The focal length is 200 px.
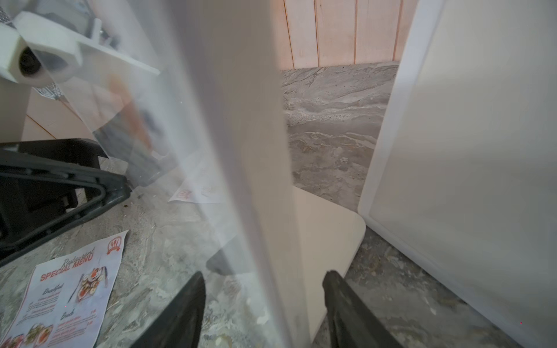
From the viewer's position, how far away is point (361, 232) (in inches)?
6.88

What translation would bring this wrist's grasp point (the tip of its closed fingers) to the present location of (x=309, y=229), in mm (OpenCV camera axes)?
(41, 2, 95)

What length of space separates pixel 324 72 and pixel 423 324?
389mm

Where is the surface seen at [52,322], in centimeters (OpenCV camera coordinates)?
(-23.8, 15.7, 21.6)

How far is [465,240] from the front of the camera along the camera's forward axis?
0.405 feet

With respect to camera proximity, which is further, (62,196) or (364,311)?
(62,196)

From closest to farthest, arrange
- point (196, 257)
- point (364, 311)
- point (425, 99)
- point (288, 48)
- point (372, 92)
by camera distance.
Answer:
1. point (364, 311)
2. point (425, 99)
3. point (196, 257)
4. point (372, 92)
5. point (288, 48)

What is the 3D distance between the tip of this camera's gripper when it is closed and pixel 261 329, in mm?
87

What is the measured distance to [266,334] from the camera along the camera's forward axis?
14.9 cm

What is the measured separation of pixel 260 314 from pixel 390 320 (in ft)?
0.31

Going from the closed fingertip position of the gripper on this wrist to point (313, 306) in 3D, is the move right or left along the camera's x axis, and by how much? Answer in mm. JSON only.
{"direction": "right", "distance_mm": 35}

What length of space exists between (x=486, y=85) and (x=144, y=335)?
0.17m

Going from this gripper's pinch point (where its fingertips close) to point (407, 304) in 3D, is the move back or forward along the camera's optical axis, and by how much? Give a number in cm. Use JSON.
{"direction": "forward", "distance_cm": 4.1}

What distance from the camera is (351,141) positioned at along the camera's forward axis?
253 mm

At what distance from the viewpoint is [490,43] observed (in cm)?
8.7

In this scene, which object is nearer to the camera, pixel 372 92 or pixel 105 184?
pixel 105 184

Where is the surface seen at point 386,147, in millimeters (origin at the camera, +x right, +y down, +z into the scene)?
(90, -17, 145)

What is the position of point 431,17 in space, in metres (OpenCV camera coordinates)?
(0.083, -0.073, 0.099)

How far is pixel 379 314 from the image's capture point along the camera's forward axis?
138 mm

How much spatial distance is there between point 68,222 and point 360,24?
1.640 ft

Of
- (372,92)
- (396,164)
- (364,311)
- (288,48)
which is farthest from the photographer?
(288,48)

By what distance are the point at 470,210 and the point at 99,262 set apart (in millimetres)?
373

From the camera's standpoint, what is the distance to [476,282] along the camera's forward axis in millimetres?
129

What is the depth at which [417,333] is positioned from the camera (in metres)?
0.13

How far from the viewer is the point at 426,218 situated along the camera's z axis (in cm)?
13.7

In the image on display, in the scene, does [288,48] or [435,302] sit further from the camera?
[288,48]

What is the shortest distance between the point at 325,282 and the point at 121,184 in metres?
0.14
